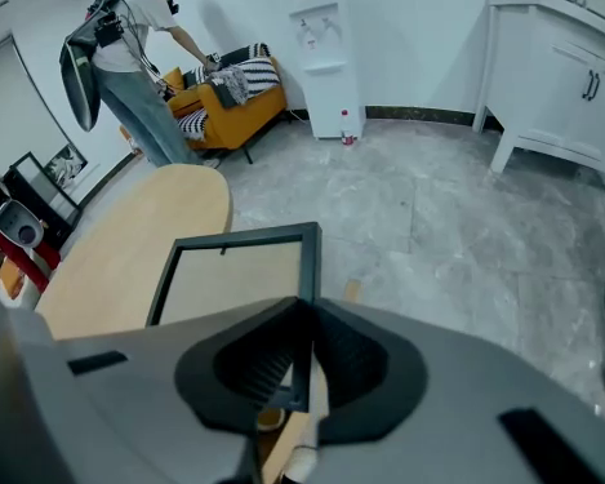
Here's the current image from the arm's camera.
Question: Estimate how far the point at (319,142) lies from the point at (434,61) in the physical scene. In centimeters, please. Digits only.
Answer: 86.5

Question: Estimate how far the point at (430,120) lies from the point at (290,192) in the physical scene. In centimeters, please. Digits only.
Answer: 106.4

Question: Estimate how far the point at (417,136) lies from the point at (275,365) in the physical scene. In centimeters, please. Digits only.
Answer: 128.3

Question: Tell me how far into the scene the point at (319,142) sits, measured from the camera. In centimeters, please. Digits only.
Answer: 111.6

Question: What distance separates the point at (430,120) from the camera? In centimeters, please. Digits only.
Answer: 98.8

